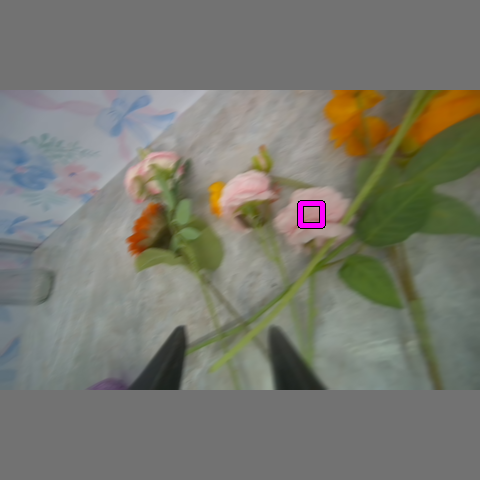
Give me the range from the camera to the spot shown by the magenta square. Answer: ~168 millimeters
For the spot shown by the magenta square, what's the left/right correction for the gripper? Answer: right by 87 millimeters
